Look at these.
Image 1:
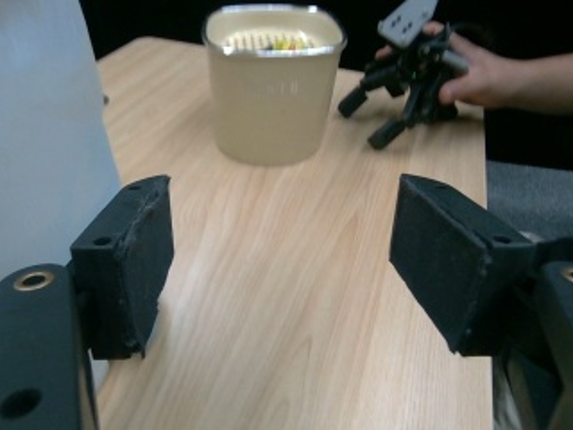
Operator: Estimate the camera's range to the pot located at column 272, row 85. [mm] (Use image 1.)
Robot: 365
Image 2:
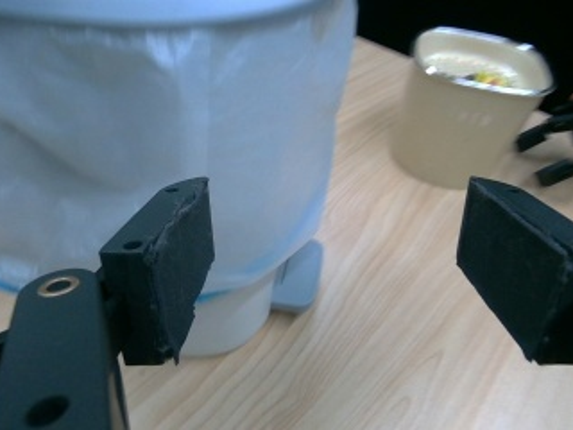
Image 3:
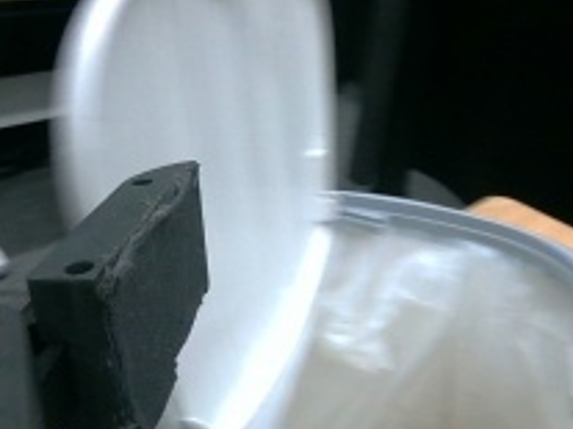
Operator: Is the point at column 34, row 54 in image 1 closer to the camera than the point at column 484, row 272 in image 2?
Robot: no
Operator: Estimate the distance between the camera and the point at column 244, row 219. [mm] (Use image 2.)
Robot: 184
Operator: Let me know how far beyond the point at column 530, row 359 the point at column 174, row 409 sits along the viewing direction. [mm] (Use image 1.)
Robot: 171
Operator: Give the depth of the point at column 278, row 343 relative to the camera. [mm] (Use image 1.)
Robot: 284
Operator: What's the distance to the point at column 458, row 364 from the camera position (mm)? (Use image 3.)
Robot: 299
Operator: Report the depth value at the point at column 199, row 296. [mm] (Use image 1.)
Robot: 306
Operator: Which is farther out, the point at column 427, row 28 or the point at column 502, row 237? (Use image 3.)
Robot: point at column 427, row 28
